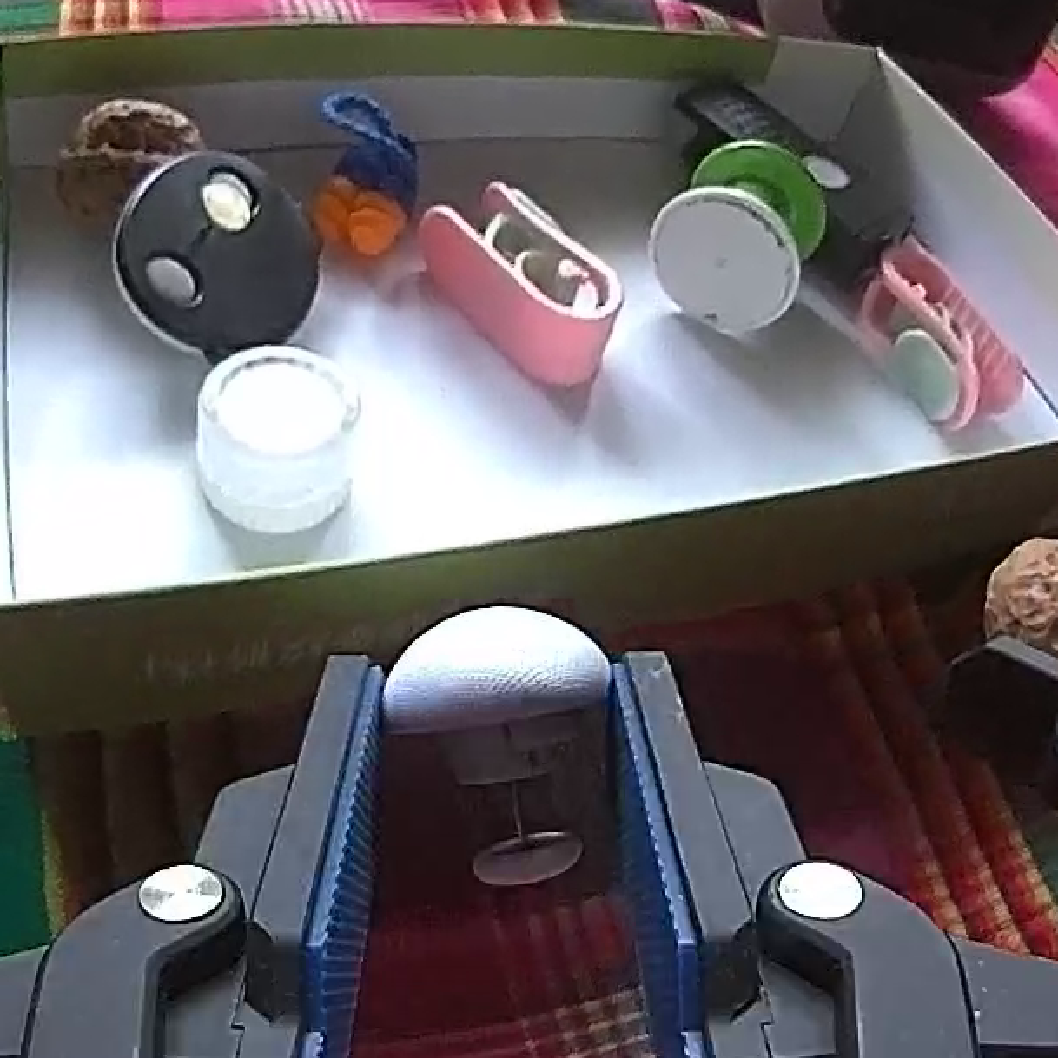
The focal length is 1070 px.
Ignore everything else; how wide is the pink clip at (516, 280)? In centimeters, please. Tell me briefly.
The width across the pink clip at (516, 280) works out to 3 cm.
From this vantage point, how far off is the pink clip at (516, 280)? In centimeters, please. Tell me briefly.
The range from the camera to the pink clip at (516, 280) is 21 cm.
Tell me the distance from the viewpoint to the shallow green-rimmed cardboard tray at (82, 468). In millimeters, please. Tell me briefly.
The range from the camera to the shallow green-rimmed cardboard tray at (82, 468) is 178 mm.
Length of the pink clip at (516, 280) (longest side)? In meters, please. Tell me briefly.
The maximum extent of the pink clip at (516, 280) is roughly 0.05 m.
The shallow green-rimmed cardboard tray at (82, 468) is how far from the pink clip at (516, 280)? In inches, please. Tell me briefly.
The pink clip at (516, 280) and the shallow green-rimmed cardboard tray at (82, 468) are 4 in apart.
